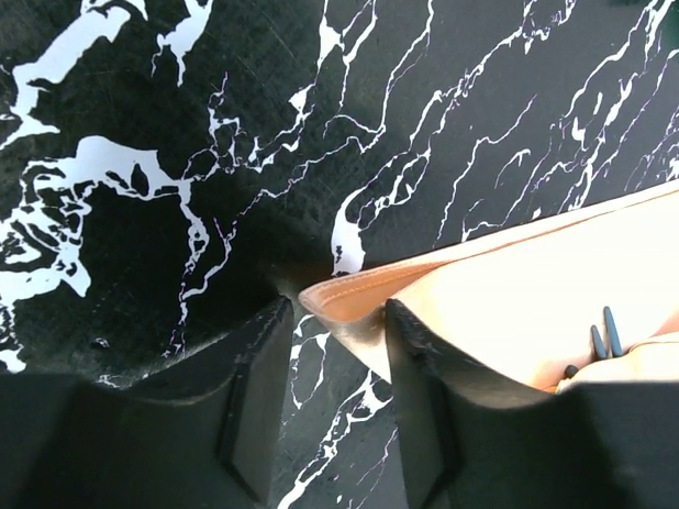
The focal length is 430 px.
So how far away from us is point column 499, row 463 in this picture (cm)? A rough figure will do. about 5 cm
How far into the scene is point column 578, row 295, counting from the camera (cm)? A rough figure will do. about 28 cm
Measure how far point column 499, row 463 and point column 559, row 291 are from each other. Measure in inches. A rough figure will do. about 9 in
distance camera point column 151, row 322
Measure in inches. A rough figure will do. about 5 in
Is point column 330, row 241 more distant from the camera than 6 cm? yep
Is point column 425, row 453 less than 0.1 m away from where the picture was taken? yep
